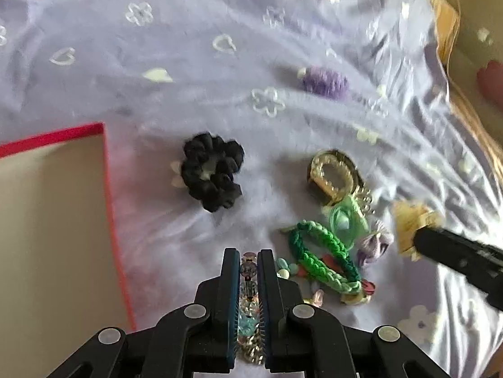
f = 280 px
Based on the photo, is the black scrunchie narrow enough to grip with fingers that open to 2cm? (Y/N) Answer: N
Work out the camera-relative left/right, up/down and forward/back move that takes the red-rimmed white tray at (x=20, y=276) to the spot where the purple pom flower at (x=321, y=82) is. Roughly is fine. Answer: 29cm to the right / 23cm up / 23cm forward
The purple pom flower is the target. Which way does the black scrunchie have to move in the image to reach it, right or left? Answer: right
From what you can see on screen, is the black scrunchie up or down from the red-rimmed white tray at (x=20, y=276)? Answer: up
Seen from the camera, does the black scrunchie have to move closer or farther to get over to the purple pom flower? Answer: farther
